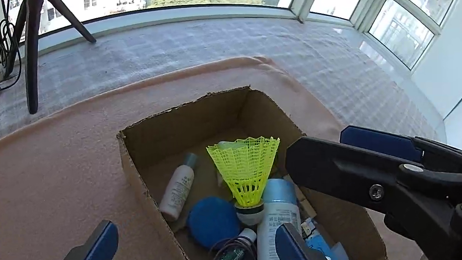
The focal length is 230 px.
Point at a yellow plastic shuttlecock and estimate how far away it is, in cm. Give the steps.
Position in the image: (245, 163)
Edge pixels: (242, 139), (253, 205)
Apparent span = √((253 - 242)² + (205 - 139)²) = 67 px
Physical span ≈ 6.0 cm
Distance = focal length · physical span / apparent span = 230 · 6.0 / 67 = 20.6 cm
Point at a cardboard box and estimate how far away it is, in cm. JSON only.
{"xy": [154, 145], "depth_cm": 23.0}
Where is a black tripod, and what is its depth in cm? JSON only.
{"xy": [32, 3], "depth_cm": 19.3}
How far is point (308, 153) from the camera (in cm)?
8.0
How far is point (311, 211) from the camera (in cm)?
23.6
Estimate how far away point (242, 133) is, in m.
0.291
